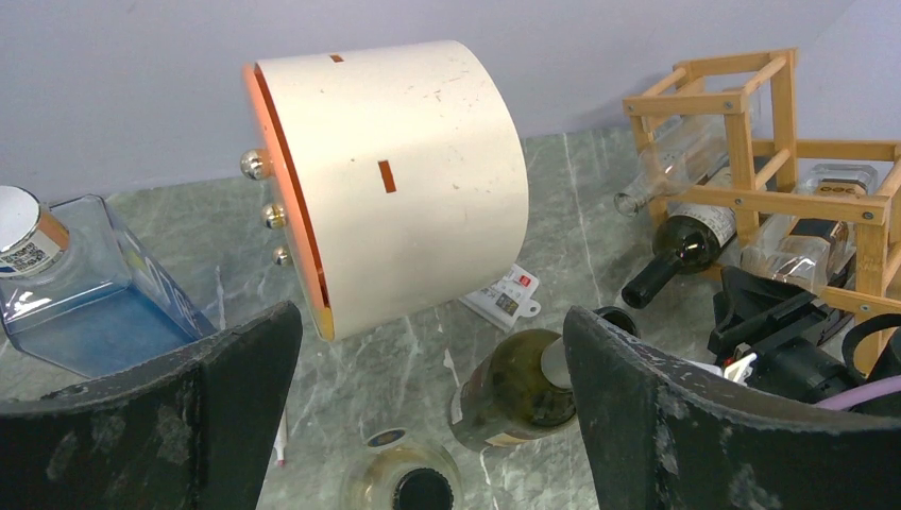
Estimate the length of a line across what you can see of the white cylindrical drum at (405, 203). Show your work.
Real size ≈ 20.9 cm
Edges: (365, 50), (432, 305)
Size in the image = √((432 - 365)² + (305 - 50)²) = 264 px
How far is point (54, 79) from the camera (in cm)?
40.4
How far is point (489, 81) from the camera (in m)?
0.35
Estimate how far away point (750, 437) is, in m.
0.06
